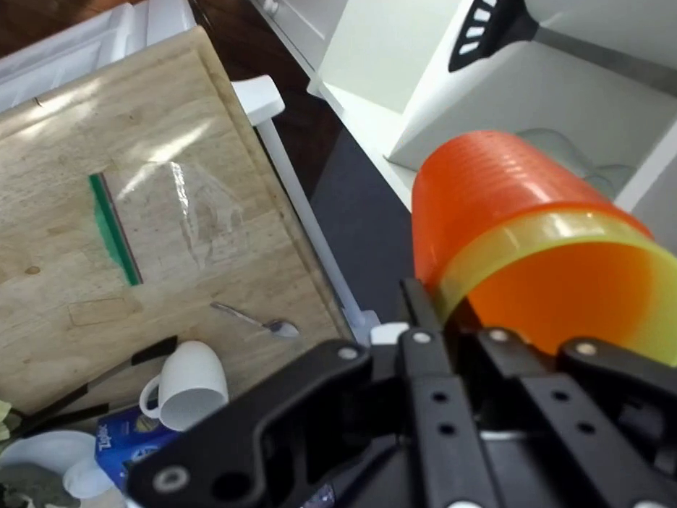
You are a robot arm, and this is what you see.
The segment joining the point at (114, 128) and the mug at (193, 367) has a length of 33.8 centimeters.
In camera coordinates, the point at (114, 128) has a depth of 60.2 centimeters.
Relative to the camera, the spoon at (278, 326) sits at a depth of 83.3 centimeters.
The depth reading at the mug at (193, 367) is 74.3 centimeters.
